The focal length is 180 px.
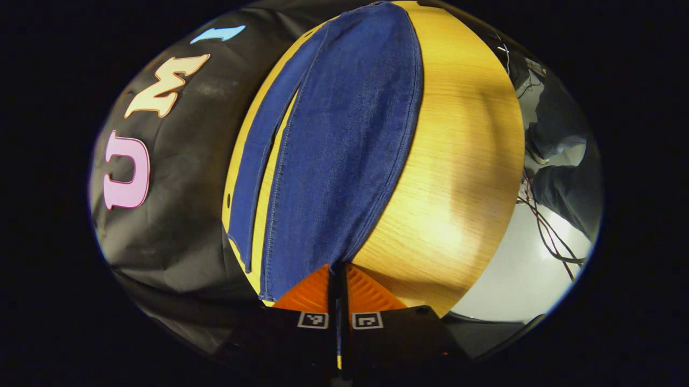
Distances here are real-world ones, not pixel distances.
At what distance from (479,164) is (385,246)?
9.0cm

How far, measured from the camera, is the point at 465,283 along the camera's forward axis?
0.074 m

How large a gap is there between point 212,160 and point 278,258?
0.587 metres

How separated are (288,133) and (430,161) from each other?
0.197 m

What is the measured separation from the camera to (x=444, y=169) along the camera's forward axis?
0.304 feet

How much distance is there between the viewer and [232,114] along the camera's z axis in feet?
1.668

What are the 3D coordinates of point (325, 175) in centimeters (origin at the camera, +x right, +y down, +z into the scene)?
(-1.6, -2.3, 15.9)

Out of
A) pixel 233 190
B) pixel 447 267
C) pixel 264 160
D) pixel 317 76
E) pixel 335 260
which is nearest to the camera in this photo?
pixel 447 267

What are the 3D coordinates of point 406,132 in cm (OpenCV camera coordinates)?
(4.5, -5.2, 10.9)

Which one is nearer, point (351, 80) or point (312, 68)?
point (351, 80)

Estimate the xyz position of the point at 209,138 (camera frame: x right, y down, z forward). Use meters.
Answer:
(-0.509, -0.251, 0.473)

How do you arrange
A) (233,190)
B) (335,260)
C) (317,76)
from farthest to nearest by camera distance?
(233,190)
(317,76)
(335,260)

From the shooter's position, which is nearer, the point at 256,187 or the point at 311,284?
the point at 311,284

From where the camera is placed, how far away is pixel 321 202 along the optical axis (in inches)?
6.27

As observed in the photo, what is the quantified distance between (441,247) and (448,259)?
11 mm

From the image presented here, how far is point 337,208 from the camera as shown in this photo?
0.147 meters

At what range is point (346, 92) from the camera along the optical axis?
153 millimetres

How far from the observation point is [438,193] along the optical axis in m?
0.095

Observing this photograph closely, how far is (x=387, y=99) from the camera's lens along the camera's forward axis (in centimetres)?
11.9

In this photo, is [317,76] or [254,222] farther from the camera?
[254,222]

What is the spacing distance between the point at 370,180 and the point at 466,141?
77 millimetres

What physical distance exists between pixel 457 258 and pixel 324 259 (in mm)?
115

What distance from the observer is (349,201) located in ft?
0.461
